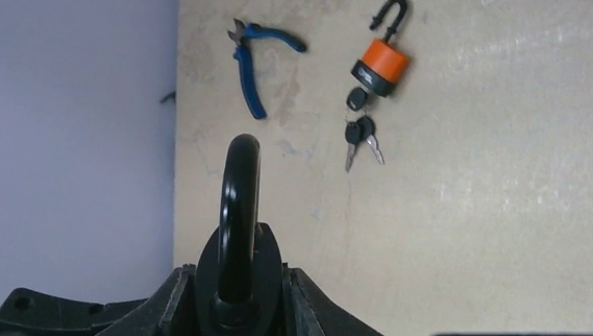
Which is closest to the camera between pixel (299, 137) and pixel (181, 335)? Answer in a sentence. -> Pixel (181, 335) is closer.
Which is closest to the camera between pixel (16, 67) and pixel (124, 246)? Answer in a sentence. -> Pixel (16, 67) is closer.
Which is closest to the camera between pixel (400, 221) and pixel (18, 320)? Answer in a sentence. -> Pixel (18, 320) is closer.
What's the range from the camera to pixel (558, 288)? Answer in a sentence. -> That's 35.0cm.
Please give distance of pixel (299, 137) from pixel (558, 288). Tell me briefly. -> About 30.4cm.
